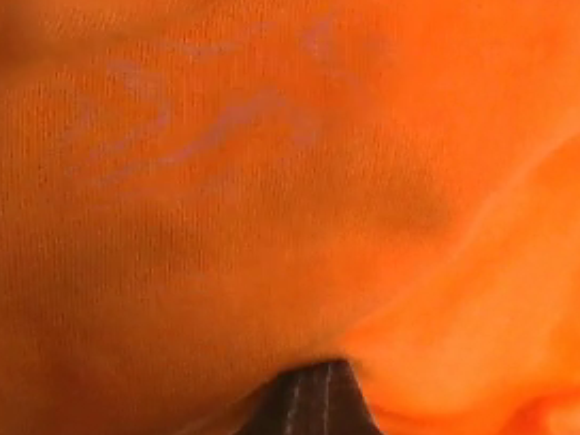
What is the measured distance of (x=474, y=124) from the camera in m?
0.13

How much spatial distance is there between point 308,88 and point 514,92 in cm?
3.6

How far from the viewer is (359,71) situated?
0.399ft

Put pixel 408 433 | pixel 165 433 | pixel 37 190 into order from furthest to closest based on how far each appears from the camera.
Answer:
pixel 408 433, pixel 165 433, pixel 37 190

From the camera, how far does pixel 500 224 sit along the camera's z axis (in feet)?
0.48

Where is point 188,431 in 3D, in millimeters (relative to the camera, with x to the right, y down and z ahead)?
(-16, 34, 133)

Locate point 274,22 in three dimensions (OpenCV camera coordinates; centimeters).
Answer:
(-0.2, -2.6, 11.6)

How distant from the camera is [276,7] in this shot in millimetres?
115

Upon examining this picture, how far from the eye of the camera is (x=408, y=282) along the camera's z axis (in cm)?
13.4

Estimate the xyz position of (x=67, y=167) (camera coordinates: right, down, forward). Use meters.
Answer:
(-0.029, -0.006, 0.112)

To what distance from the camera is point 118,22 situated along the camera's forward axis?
10.9 cm

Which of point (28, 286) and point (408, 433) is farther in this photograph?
point (408, 433)

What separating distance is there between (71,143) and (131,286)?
0.070 feet

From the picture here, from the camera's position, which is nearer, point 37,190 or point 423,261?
point 37,190

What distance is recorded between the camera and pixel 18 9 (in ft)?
0.34

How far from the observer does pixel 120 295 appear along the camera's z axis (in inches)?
4.69

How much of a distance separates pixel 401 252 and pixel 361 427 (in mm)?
35

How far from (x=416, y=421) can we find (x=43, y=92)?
0.09 m

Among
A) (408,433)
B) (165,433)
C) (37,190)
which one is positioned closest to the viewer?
(37,190)

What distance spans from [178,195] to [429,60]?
4.3cm

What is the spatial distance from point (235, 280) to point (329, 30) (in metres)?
0.04

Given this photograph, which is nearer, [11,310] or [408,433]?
[11,310]

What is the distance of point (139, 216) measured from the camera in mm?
116
